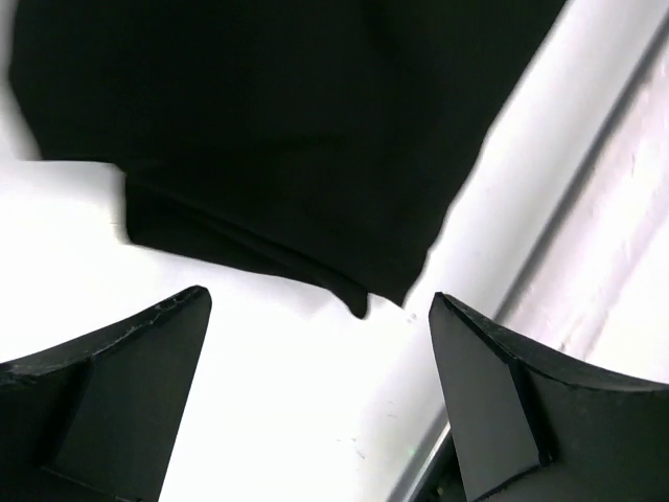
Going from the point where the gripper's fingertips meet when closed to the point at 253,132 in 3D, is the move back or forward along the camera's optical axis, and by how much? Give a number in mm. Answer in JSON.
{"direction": "forward", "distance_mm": 71}

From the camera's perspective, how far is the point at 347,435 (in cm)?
34.0

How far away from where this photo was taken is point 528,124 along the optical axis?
31.1cm

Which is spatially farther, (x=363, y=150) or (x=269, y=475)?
(x=269, y=475)

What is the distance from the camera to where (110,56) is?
178mm

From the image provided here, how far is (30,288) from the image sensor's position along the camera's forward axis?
0.715 ft

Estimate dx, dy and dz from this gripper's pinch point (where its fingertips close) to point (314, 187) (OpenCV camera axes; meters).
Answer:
(-0.006, -0.057, 0.097)

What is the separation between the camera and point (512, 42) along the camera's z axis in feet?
0.876

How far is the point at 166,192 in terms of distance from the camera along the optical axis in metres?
0.213

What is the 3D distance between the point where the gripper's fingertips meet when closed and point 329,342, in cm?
16.1

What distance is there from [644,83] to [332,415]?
0.380 meters

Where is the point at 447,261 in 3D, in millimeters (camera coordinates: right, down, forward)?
(89, 6, 322)

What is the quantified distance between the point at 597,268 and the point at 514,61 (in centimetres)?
22.7

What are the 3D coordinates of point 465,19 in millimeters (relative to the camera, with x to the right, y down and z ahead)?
(79, -142, 246)

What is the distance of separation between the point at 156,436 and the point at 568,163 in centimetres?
35.7

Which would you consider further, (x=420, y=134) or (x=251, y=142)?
(x=420, y=134)

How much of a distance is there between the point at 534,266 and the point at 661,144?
16.4cm

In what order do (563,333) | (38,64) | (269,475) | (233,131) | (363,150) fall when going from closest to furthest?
(38,64), (233,131), (363,150), (269,475), (563,333)

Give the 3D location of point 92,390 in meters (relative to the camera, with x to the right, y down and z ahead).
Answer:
(-0.048, 0.027, 0.081)

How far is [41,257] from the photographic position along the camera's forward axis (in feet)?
0.707

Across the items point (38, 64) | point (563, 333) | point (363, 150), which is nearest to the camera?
point (38, 64)

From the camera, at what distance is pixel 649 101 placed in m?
0.349

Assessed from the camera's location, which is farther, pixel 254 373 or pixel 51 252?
pixel 254 373

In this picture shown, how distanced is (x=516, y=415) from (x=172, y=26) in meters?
0.201

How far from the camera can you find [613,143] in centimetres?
34.9

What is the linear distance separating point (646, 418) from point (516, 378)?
3.1cm

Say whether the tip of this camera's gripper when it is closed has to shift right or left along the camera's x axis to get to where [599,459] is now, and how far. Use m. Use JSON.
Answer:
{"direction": "right", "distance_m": 0.044}
